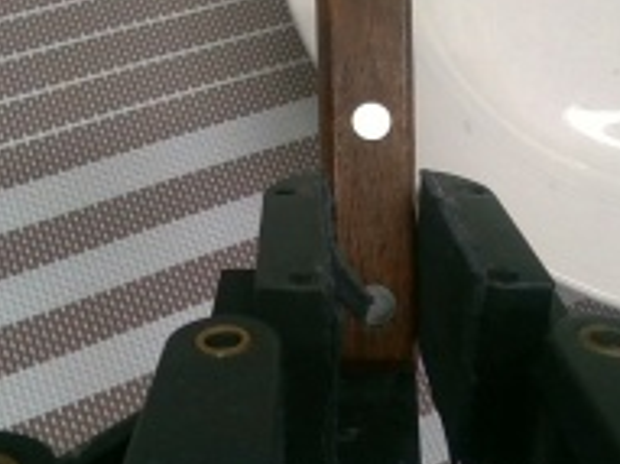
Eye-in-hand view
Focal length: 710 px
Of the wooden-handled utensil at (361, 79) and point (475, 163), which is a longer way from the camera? Point (475, 163)
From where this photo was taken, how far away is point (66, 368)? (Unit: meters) Around 0.164 meters
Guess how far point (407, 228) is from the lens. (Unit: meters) Around 0.102 meters
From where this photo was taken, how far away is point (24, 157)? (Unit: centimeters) Around 18.1 centimeters
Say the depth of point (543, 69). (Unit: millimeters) Around 203 millimeters
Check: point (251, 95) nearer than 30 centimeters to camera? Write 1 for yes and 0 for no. 1
